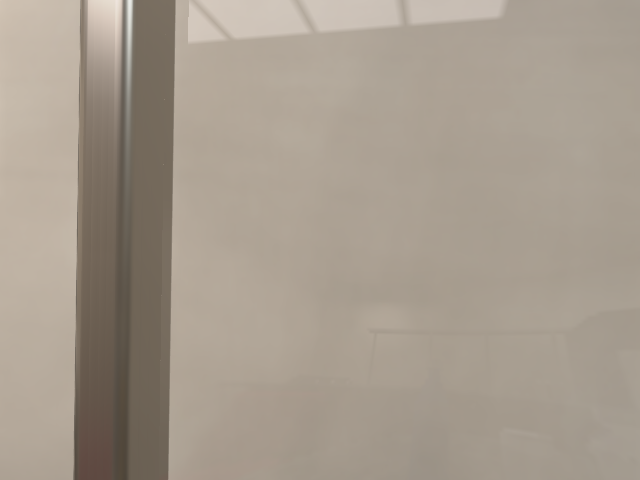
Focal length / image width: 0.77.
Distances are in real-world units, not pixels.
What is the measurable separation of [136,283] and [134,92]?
0.096 m

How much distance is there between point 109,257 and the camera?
245mm

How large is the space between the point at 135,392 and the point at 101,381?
18 mm

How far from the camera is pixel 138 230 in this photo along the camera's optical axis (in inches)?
10.05

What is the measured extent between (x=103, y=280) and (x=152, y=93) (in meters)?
0.103

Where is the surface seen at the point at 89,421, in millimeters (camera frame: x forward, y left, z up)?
(246, 114, -90)

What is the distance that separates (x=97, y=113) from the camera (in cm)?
24.6

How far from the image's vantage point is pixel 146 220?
0.264 meters

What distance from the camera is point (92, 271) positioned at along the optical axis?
24.6 cm

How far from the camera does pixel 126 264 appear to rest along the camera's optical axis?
0.247 metres

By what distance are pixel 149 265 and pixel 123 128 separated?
73mm

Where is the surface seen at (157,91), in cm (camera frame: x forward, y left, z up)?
(27.4, 9.0, 8.2)

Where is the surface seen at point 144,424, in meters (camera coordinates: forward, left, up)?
(0.265, 0.094, -0.099)

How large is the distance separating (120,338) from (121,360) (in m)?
0.011

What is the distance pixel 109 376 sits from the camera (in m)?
0.245

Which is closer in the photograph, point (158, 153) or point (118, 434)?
point (118, 434)

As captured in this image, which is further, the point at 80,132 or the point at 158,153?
the point at 158,153

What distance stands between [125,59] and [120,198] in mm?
69

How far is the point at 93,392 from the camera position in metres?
0.246

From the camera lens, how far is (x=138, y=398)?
10.17 inches
